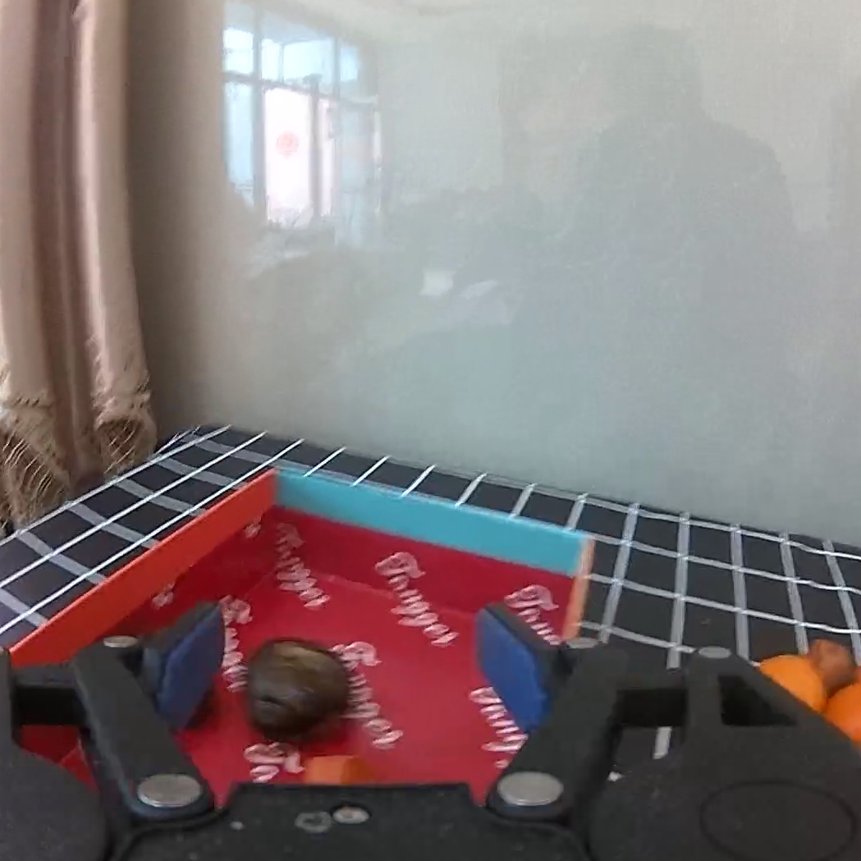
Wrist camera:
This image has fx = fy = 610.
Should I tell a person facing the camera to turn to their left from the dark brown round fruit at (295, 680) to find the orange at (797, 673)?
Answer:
yes
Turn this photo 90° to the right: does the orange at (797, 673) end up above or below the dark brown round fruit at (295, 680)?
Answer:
below
